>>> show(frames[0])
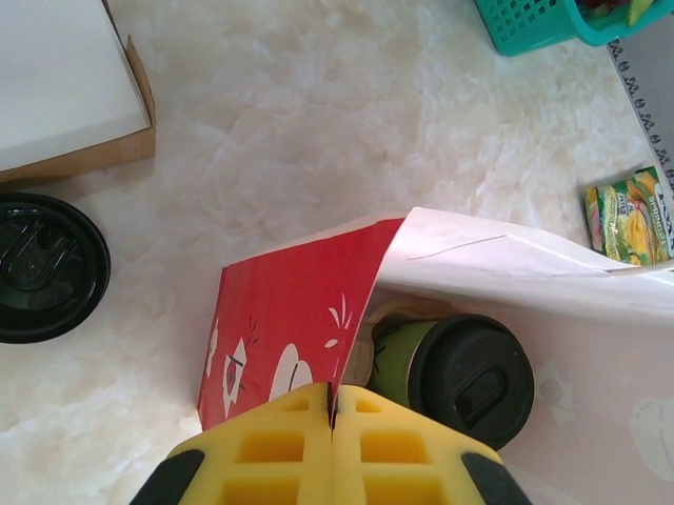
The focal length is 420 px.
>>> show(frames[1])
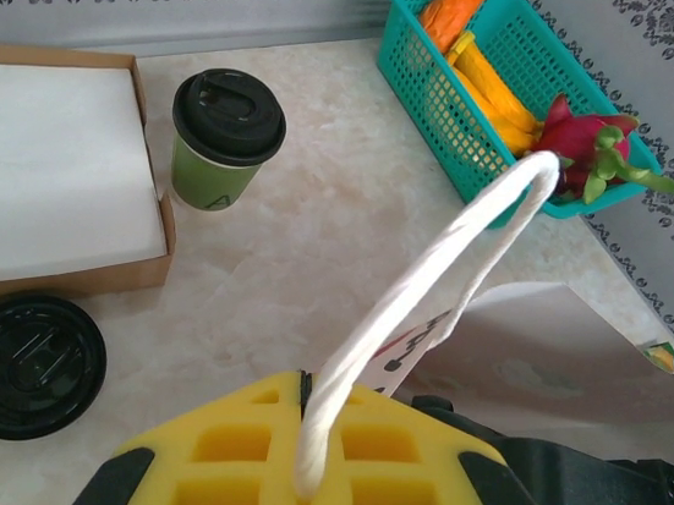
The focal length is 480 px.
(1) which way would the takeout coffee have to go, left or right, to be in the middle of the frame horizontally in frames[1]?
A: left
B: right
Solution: B
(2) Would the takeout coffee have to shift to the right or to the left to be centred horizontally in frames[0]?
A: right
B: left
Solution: B
